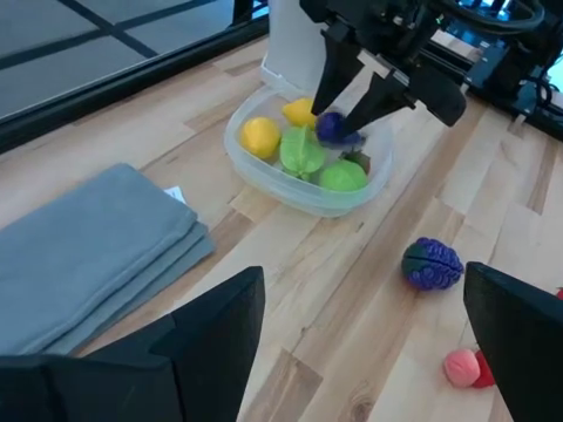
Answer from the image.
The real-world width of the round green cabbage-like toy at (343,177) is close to 0.048 meters.
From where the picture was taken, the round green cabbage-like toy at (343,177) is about 0.379 meters away.
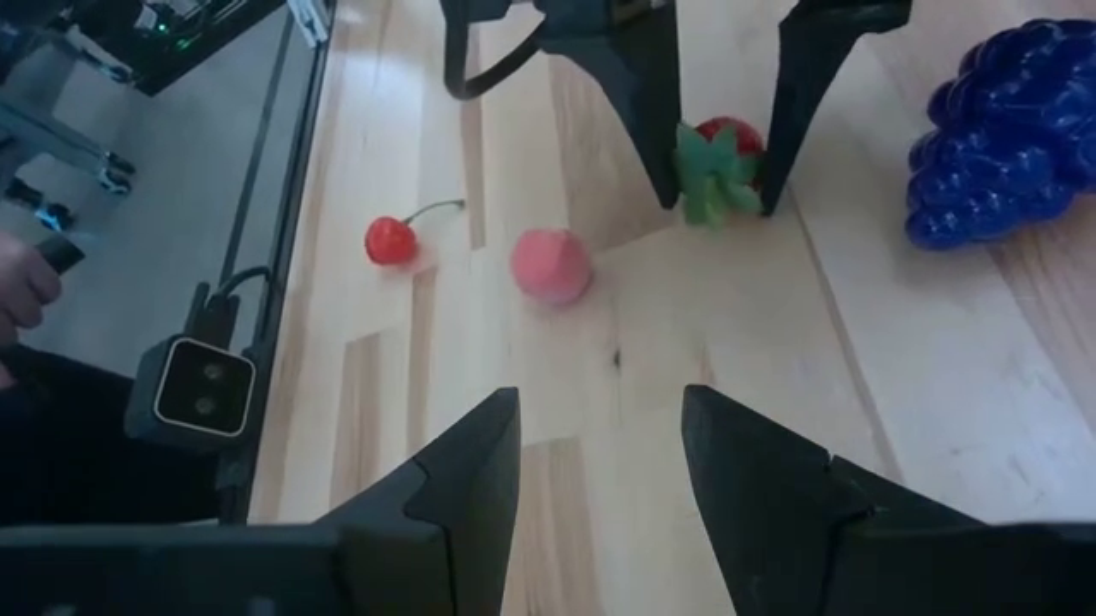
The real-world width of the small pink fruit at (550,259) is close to 0.032 meters.
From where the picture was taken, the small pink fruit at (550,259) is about 0.213 meters away.
